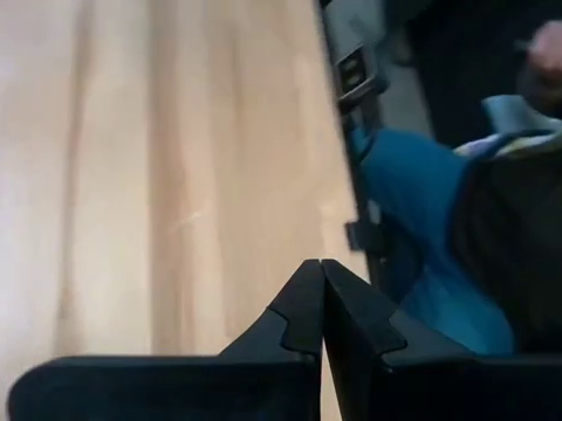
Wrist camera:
greater camera distance (the spot at pixel (x=11, y=101), the spot at pixel (x=74, y=16)) = spot at pixel (x=74, y=16)
greater camera distance (the spot at pixel (x=276, y=391), the spot at pixel (x=206, y=223)) = spot at pixel (x=206, y=223)
greater camera distance (the spot at pixel (x=375, y=313), the spot at pixel (x=479, y=325)) = spot at pixel (x=479, y=325)
depth of the spot at pixel (x=310, y=98) (metres) = 0.36
